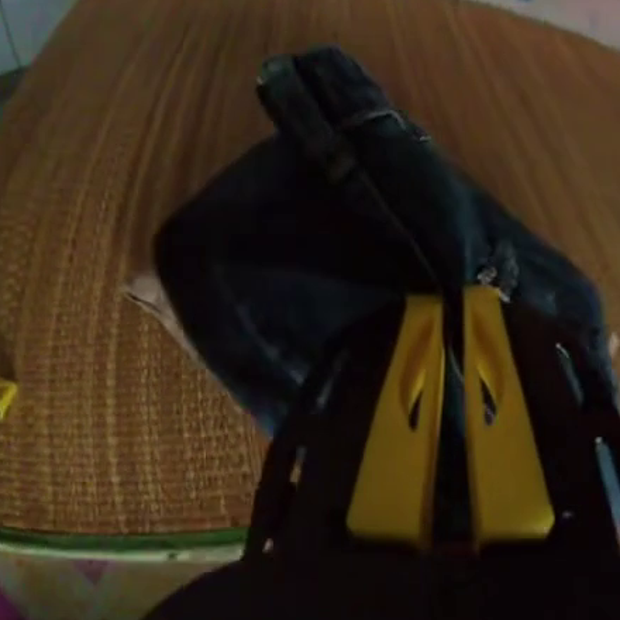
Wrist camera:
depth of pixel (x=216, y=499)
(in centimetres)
33.7 centimetres
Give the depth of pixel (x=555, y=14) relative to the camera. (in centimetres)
75.0 centimetres
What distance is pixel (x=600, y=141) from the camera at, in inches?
21.5 inches
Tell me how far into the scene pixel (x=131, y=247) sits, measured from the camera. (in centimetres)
43.2 centimetres
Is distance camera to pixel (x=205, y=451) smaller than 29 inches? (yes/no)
yes
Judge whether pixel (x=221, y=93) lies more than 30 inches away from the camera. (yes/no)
no
